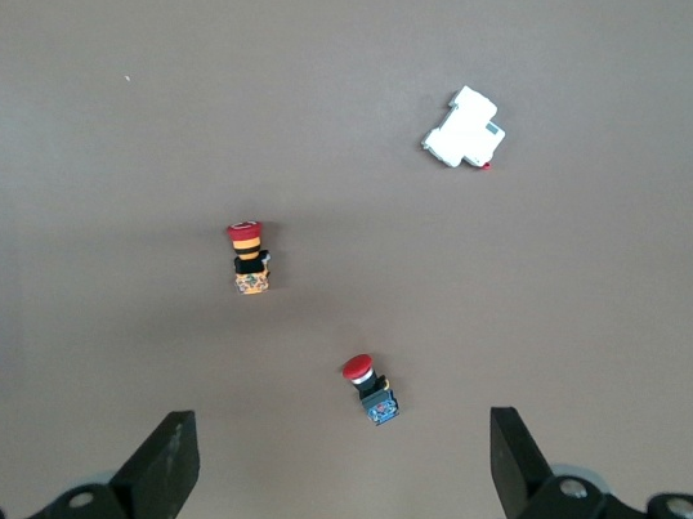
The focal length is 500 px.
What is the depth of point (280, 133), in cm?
55.3
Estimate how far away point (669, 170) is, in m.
0.579
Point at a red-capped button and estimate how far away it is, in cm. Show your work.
Pixel: (361, 363)
Edge pixels: (343, 374), (371, 360)
Size in pixels = √((371 - 343)² + (374 - 360)²) = 31 px
Physical size ≈ 3.7 cm
Depth = focal length · physical size / size in pixels = 500 · 3.7 / 31 = 59.7 cm
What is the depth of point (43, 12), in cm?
52.0
